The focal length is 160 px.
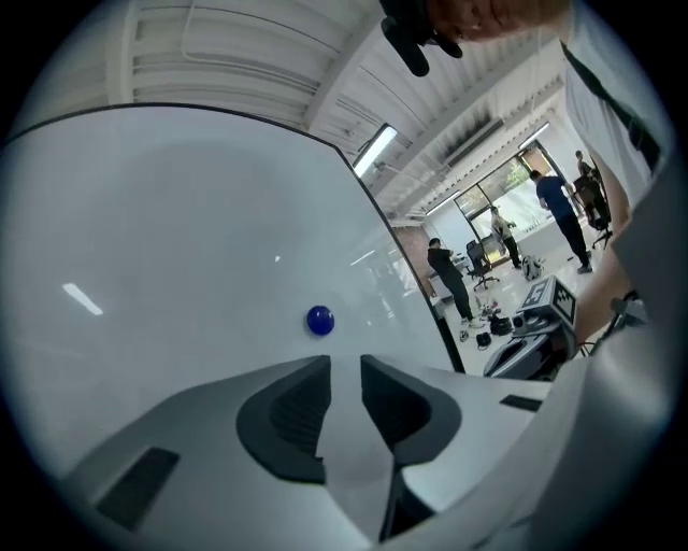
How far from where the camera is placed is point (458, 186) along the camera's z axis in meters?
4.532

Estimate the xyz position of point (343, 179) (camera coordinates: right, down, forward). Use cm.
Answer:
(-0.2, -22.9, 36.7)

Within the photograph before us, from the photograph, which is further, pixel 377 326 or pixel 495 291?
pixel 495 291

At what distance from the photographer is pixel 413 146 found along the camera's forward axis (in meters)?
2.279

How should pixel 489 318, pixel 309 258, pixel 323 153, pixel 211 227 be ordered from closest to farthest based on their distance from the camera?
pixel 211 227 → pixel 309 258 → pixel 323 153 → pixel 489 318

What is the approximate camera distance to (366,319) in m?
0.214

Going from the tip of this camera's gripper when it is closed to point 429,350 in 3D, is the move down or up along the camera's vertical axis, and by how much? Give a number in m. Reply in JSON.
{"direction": "down", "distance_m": 0.100}

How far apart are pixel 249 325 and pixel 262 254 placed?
0.245 ft

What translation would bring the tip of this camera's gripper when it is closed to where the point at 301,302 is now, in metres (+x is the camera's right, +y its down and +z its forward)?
(-0.053, -0.021, 0.057)

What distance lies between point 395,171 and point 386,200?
4.854 ft

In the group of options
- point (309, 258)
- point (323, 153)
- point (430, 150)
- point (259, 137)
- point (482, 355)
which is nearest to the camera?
point (309, 258)

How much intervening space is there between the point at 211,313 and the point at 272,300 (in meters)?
0.056

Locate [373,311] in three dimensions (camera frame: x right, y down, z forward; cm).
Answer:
(4.2, 5.7, 22.9)

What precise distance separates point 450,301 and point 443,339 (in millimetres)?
5011

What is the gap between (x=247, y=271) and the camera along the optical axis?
0.144 metres

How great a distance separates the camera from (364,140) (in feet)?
6.260

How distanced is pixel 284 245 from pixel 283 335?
0.330ft

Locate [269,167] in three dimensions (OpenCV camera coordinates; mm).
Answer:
(-123, -173, 226)

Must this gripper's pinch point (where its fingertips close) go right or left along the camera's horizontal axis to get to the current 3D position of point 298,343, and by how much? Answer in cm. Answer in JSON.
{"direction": "left", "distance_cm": 5.2}

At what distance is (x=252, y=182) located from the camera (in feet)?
0.628

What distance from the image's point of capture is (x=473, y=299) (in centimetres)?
351.7

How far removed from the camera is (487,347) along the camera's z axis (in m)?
1.676

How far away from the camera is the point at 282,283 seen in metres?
0.162

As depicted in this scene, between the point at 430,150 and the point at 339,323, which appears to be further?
the point at 430,150

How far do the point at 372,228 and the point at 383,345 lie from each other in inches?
9.17

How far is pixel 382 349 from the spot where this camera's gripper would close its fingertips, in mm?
119

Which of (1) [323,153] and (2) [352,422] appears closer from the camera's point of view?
(2) [352,422]
